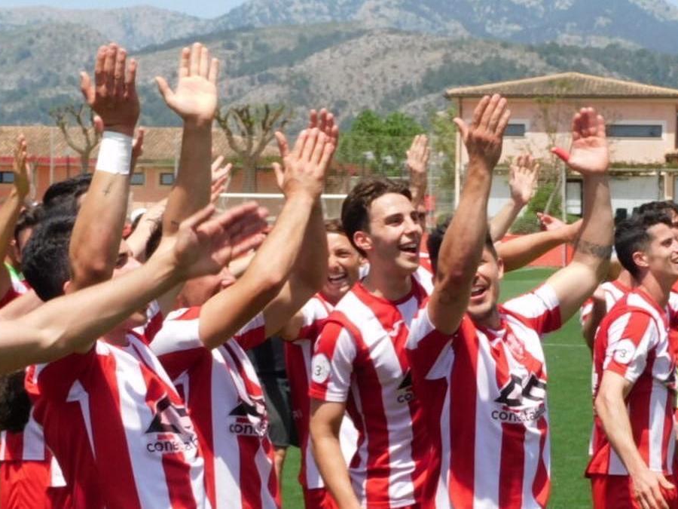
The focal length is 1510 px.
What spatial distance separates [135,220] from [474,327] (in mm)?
2171

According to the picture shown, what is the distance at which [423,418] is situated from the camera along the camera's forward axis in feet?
19.0

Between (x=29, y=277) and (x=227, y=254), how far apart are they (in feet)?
3.00

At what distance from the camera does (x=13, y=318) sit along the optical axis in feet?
16.0

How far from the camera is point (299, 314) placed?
6729 millimetres

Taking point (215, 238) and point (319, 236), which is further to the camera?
point (319, 236)

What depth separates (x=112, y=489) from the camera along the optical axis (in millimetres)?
4625

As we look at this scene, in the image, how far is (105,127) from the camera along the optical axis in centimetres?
453

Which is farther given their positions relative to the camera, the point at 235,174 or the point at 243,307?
the point at 235,174

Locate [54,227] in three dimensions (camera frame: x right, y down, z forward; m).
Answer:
(-0.87, -0.08, 4.62)

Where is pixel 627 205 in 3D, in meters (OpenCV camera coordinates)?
(8.68, -1.47, 45.45)

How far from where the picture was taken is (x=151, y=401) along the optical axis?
465 centimetres

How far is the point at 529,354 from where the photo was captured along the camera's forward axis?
227 inches

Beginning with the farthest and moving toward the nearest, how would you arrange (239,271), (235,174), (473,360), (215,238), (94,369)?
(235,174), (239,271), (473,360), (94,369), (215,238)

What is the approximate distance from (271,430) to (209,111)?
425 centimetres

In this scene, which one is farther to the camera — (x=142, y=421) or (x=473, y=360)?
(x=473, y=360)

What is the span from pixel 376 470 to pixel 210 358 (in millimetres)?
942

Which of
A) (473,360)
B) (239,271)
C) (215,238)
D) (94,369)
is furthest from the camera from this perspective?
(239,271)

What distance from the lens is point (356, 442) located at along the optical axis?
257 inches

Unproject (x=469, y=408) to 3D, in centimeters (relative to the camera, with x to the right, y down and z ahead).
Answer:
(48, 57, 560)

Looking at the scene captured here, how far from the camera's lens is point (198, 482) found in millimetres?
4741

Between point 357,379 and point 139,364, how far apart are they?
4.27ft

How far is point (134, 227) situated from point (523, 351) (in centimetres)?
192
